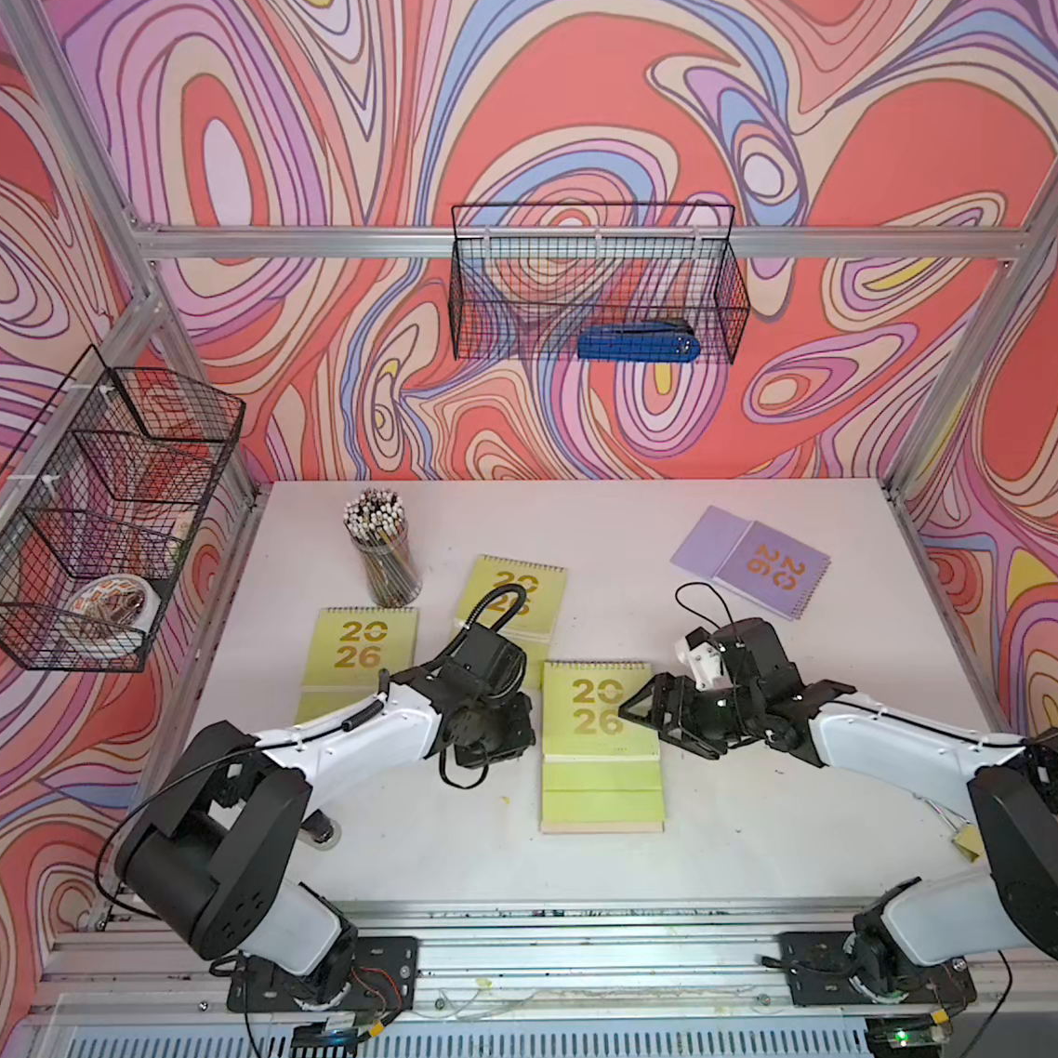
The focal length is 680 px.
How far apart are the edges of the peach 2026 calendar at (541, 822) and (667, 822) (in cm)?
15.5
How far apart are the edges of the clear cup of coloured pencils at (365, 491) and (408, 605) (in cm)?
19.6
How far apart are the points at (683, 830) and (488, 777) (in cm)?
26.8
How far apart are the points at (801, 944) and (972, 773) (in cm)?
39.5
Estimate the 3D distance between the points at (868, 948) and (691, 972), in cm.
20.1
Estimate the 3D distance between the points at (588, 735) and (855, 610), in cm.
47.7
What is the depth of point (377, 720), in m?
0.572
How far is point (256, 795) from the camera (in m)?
0.447
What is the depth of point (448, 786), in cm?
72.8
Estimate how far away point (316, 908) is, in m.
0.613
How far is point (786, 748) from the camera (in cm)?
66.2
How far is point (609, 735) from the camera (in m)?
0.893
